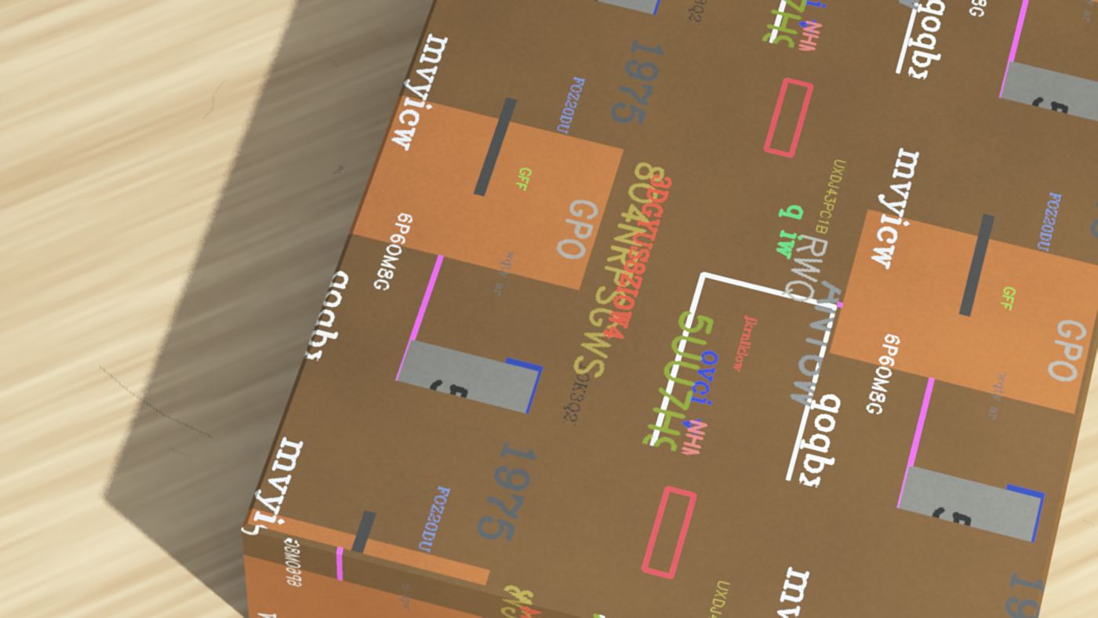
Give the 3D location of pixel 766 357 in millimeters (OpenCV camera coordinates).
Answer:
(36, 8, 564)

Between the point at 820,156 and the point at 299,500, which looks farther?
the point at 820,156

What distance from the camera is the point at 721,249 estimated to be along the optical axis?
575 mm

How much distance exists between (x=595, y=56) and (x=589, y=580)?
0.333 feet

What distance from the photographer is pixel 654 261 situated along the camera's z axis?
57.3cm

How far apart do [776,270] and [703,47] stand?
4.7 centimetres

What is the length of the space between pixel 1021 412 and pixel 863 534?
35 mm

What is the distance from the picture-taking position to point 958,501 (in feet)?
1.81

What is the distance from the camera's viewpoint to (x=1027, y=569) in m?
0.55

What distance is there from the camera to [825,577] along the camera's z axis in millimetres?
543

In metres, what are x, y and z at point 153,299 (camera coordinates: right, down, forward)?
(-0.069, -0.002, 0.605)

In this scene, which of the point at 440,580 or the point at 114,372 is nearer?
the point at 440,580

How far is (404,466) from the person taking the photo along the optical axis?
551 millimetres

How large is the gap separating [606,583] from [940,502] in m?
0.06

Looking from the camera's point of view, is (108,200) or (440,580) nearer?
(440,580)

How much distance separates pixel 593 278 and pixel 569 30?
51mm

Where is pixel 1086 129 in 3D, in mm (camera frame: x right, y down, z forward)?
(92, -31, 590)

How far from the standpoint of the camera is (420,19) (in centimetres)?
63.9

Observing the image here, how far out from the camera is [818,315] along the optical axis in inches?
22.38

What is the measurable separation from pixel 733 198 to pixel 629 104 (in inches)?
1.01

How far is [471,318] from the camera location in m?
0.57
